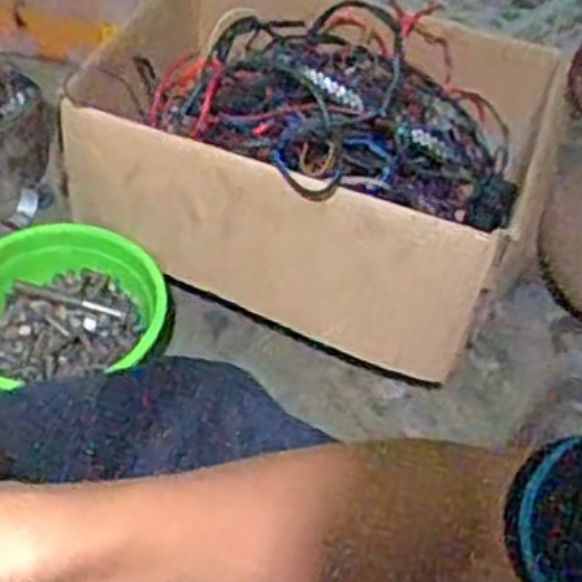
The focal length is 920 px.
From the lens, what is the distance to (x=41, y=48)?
1.332 metres

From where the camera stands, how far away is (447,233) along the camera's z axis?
2.857 feet

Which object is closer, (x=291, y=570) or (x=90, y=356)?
(x=291, y=570)

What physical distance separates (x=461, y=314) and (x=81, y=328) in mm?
392

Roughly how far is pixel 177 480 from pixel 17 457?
1.088 ft

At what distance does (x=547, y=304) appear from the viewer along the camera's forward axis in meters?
1.085

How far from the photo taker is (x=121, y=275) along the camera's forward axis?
3.313ft

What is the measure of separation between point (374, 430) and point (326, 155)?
0.968 ft

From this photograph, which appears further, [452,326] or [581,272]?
[581,272]

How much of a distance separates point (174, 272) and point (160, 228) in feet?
0.211

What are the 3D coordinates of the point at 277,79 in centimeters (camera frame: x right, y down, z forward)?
(-1.4, -22.3, 96.2)

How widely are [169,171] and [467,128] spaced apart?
35.3 cm

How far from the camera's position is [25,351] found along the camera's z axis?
0.959 metres

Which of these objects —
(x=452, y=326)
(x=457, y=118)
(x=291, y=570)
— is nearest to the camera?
(x=291, y=570)

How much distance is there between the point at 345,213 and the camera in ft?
2.912

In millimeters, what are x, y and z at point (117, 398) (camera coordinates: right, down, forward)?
(-123, 76, 653)

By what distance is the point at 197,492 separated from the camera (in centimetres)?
36.3

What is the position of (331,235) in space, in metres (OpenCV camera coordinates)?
(0.039, -0.055, 0.906)

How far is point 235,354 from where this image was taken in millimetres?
1022

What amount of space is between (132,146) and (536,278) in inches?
19.12

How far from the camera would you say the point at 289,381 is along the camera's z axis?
100.3 centimetres

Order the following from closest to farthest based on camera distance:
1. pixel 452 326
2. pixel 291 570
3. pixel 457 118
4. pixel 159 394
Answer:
1. pixel 291 570
2. pixel 159 394
3. pixel 452 326
4. pixel 457 118

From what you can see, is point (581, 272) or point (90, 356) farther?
point (581, 272)
